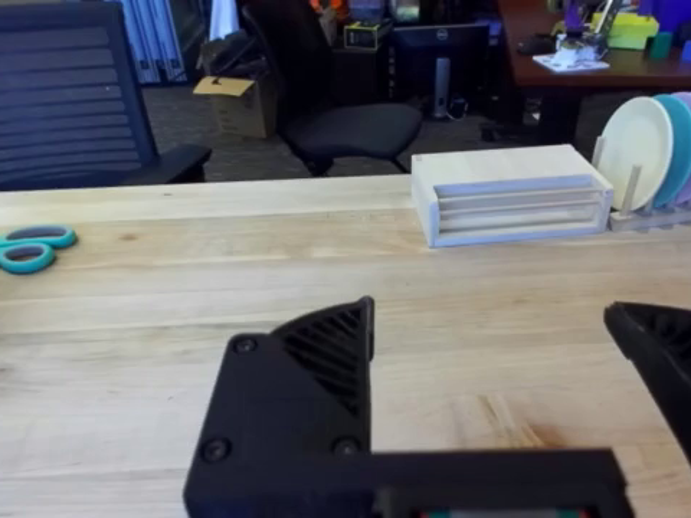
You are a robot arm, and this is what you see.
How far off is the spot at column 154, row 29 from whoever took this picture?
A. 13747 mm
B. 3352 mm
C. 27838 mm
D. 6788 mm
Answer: B
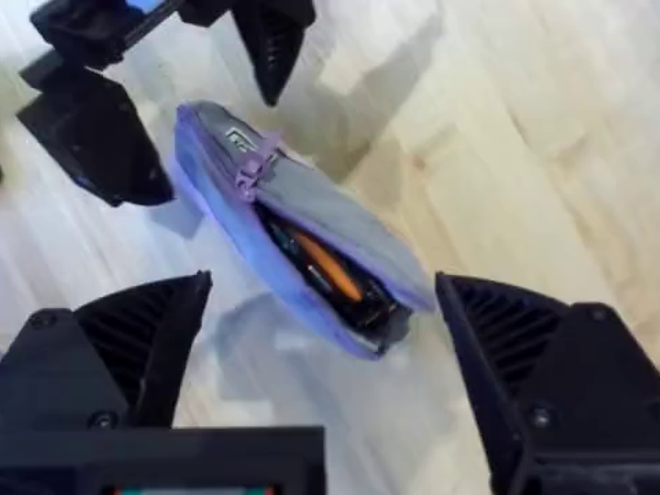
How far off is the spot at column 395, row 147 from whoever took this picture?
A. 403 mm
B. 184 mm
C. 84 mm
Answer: A
